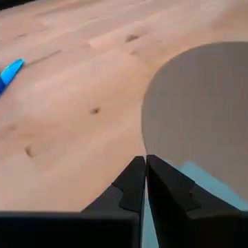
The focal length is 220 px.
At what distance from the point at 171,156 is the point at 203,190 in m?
0.193

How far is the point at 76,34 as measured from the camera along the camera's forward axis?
39.7cm

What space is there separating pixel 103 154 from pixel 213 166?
4.95 inches

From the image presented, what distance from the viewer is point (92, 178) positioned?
0.239m

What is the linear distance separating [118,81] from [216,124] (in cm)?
14.9

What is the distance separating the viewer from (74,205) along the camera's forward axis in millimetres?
222

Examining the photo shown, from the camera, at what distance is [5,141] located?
262 mm

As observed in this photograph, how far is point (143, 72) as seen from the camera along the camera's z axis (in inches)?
13.51

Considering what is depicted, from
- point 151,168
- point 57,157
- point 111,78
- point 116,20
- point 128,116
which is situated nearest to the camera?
point 151,168

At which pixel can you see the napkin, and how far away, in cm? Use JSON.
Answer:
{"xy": [213, 184], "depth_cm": 23.7}

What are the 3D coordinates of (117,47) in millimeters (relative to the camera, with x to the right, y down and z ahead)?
(-10, -131, 381)

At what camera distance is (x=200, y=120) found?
0.291m

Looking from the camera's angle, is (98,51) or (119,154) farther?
(98,51)

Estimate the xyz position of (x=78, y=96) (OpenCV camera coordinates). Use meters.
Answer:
(-0.063, -0.038, 0.309)

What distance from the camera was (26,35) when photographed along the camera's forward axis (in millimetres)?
390

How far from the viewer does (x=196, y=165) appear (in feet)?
0.826

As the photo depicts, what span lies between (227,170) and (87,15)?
0.377m

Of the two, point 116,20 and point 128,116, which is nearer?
point 128,116
